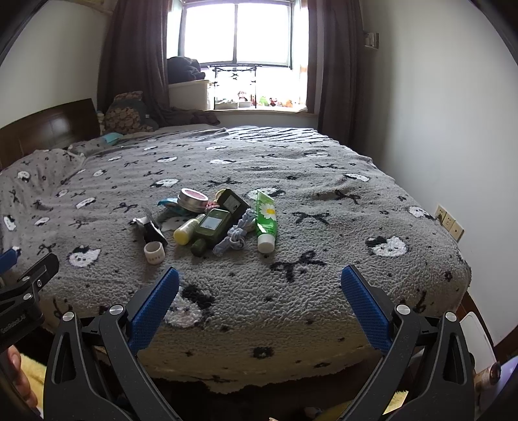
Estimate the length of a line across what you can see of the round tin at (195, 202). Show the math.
Actual size: about 6.7 cm
Endpoints: (178, 195), (207, 207)
Apparent size = sqrt((207 - 178)^2 + (207 - 195)^2) = 31 px
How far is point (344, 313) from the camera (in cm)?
22.7
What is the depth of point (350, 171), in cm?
64.5
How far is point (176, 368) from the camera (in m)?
0.206
